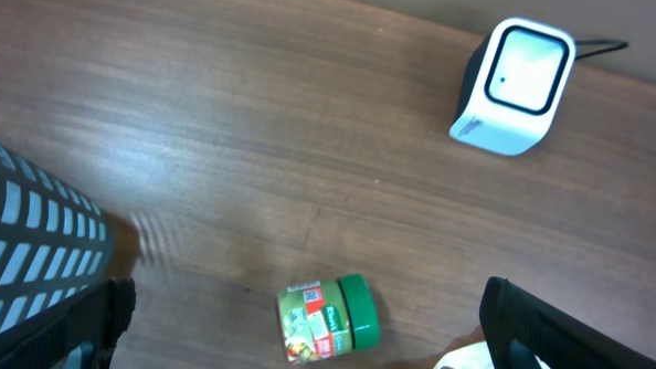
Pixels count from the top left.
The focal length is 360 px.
In this camera frame, the fingers aim at the white barcode scanner once they move up.
To grasp the white barcode scanner, the jaws have to slide right.
The gripper's remaining advance to be level with the white barcode scanner is 12.4 inches.
